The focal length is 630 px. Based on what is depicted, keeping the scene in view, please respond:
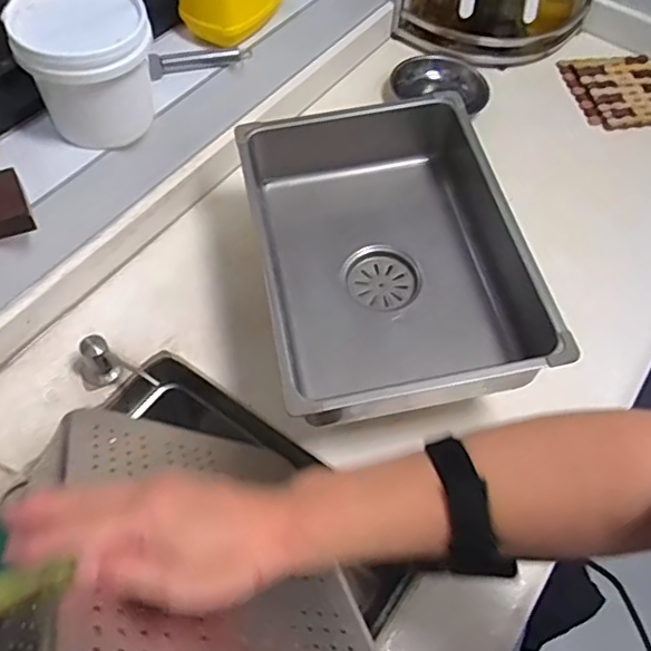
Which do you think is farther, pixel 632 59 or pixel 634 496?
pixel 632 59

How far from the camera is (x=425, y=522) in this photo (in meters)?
0.355

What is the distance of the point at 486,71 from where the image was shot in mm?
946

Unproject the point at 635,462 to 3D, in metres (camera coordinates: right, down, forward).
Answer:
(0.164, 0.072, 0.332)

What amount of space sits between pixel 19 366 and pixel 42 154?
230 millimetres

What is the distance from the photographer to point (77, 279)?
701 mm

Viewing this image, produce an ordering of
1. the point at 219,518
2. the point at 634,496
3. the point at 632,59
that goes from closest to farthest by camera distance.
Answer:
1. the point at 634,496
2. the point at 219,518
3. the point at 632,59

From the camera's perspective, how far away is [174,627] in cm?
35.7

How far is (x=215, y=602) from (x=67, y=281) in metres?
0.454

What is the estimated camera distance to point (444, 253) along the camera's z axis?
27.73 inches

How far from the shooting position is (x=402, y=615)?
1.899 ft

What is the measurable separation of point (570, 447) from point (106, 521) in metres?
0.263

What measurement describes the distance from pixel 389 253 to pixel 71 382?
372 mm

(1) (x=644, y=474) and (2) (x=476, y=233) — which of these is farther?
(2) (x=476, y=233)

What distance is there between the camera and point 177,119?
0.777 metres

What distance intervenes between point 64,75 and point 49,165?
0.113 m

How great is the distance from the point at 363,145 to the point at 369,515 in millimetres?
479

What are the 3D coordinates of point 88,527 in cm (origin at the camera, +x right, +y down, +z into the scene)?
(-13.6, 11.6, 36.2)

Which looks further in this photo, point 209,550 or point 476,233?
point 476,233

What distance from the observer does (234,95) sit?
79.2 cm

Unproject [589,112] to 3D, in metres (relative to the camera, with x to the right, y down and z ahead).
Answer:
(0.386, -0.312, 0.921)

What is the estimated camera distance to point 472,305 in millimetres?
674

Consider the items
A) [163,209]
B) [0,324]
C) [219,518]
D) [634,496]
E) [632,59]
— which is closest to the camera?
[634,496]
